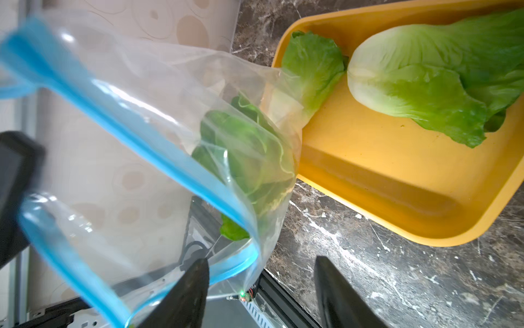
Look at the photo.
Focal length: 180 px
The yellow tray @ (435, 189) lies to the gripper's right.
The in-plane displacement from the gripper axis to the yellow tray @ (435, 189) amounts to 23.7 centimeters right and 5.4 centimeters down.
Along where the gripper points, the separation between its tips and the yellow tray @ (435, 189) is 14.8 centimeters.
